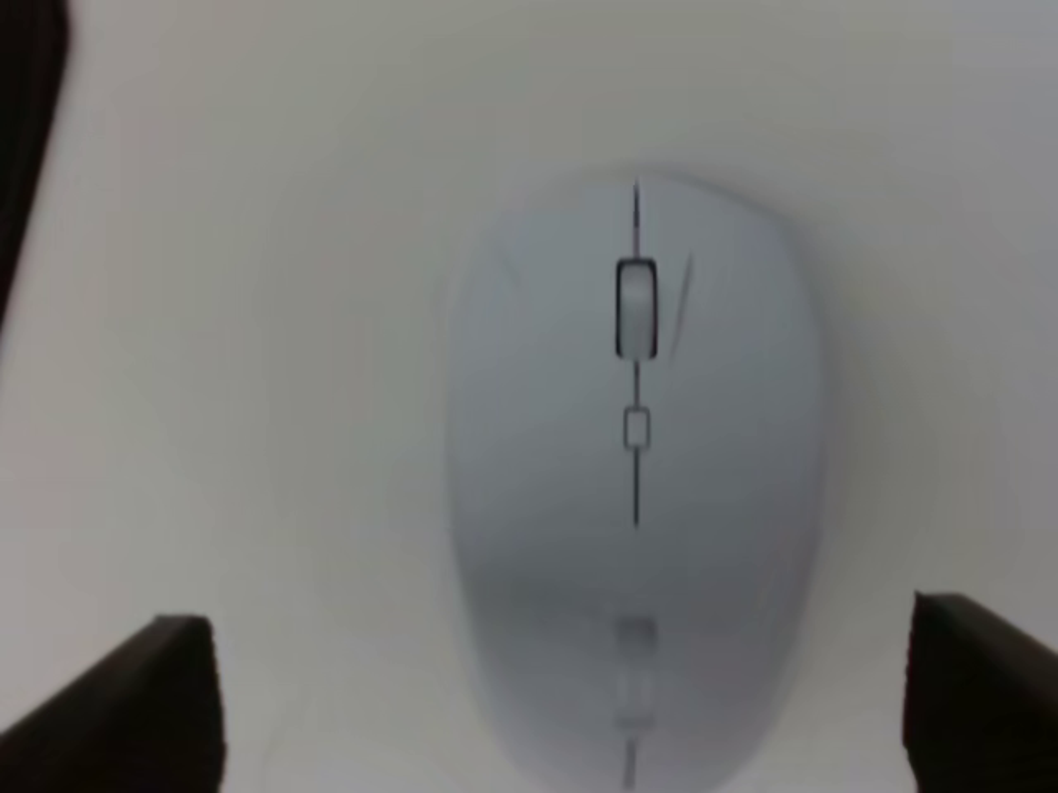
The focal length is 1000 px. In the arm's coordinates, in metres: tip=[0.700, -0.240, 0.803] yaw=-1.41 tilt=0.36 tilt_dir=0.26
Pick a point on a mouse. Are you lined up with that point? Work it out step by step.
Mouse: pixel (637, 498)
Where the gripper would land: (548, 563)
Error right in the picture ≈ 0.015 m
Error up in the picture ≈ 0.011 m
Picture right, in the arm's axes = (cos(yaw), sin(yaw)) = (cos(-1.41), sin(-1.41)) = (0.160, -0.987)
Picture up, in the arm's axes = (-sin(yaw), cos(yaw)) = (0.987, 0.160)
Move = error right × picture right + error up × picture up = 0.015 × (0.160, -0.987) + 0.011 × (0.987, 0.160) = (0.013, -0.013) m
New position = tip + move = (0.700, -0.240) + (0.013, -0.013) = (0.713, -0.253) m
Length of the move = √(0.013² + (-0.013)²) = 0.018 m
Lined up (within 0.02 m)? 0.018 < 0.02, so yes
